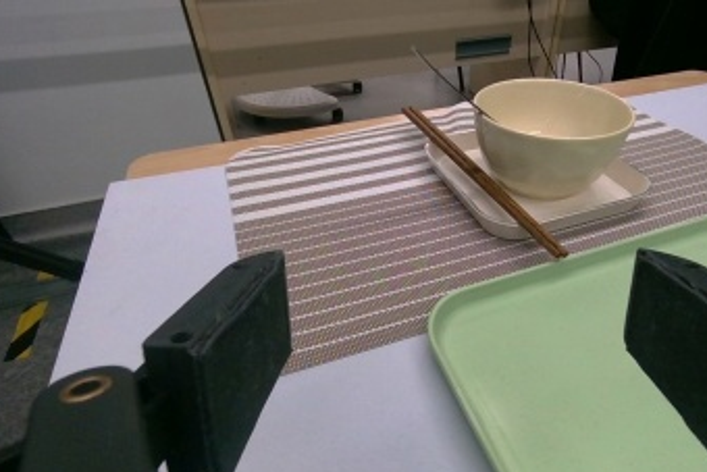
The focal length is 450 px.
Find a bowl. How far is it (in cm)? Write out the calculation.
Position in the image: (539, 136)
Opposite edges: (479, 139), (624, 139)
Size in the image = 624 − 479 = 145 px
Physical size ≈ 10.1 cm
Depth = focal length × physical size / size in the image = 450 × 10.1 / 145 = 31.3 cm
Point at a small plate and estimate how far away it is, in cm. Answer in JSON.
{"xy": [608, 198], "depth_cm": 36.1}
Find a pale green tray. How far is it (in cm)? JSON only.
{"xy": [585, 435], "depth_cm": 20.8}
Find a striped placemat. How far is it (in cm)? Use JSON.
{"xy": [342, 200], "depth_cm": 36.6}
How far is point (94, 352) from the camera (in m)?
0.249
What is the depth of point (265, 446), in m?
0.207
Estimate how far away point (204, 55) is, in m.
1.251
